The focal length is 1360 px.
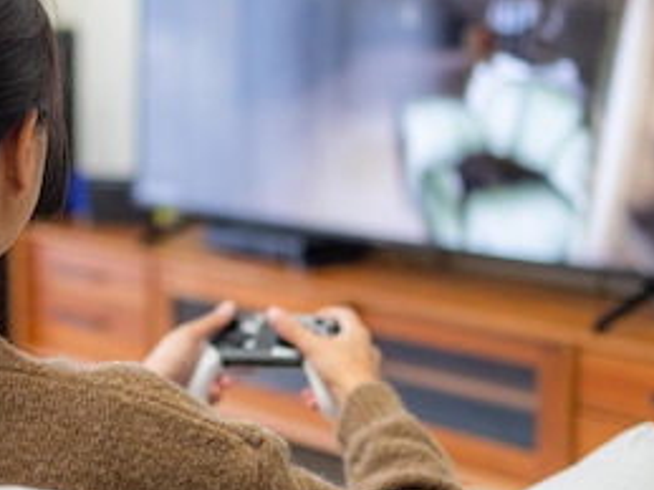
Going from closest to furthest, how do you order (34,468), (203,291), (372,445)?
(34,468)
(372,445)
(203,291)

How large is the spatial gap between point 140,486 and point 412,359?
1926 millimetres

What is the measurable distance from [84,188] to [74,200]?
0.06m

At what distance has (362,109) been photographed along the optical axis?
2.92 meters

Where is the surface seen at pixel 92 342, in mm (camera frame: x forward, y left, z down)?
(3328, 580, 242)

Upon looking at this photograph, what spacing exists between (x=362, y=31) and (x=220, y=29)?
0.40 meters

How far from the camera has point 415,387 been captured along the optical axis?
2.77 meters

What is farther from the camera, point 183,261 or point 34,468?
point 183,261

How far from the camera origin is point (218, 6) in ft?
10.2

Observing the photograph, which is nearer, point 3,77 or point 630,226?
point 3,77

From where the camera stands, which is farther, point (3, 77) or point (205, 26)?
point (205, 26)

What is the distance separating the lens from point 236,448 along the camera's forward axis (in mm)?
899

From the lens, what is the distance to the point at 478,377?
2671 millimetres

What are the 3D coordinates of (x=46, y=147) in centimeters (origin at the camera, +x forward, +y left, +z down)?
(105, 22, -8)

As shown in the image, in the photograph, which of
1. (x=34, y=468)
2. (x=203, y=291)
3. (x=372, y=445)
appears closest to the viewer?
(x=34, y=468)

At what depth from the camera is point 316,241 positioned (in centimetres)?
304

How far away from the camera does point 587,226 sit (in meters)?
2.67

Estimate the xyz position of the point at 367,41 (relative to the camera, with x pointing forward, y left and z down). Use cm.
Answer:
(289, -8, -43)

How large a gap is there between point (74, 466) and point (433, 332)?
1.89 m

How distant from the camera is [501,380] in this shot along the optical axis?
2646mm

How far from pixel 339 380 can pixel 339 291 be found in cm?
146

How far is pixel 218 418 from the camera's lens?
0.93 meters

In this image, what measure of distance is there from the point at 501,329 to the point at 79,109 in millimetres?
1659
